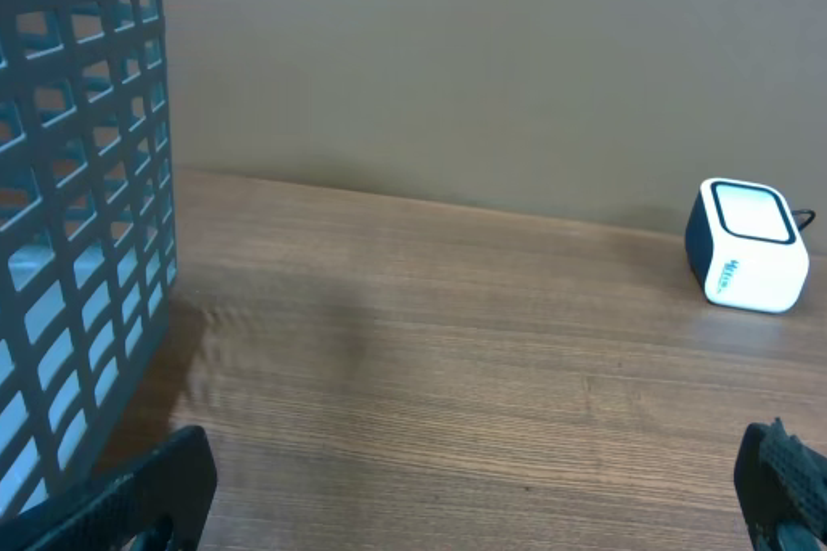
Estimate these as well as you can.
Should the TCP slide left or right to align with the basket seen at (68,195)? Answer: left
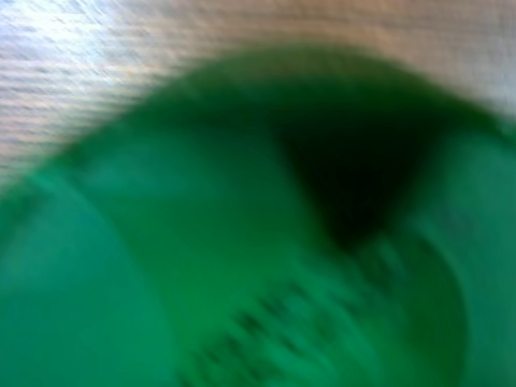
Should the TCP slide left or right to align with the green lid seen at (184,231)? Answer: left
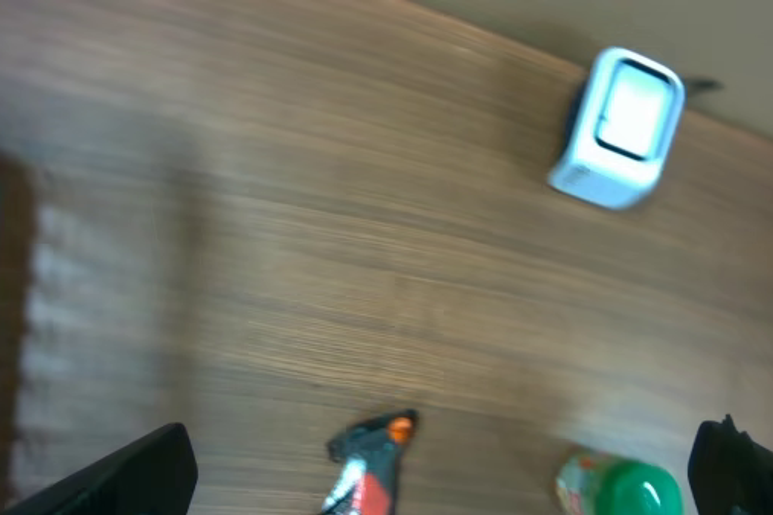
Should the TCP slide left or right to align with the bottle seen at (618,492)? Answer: right
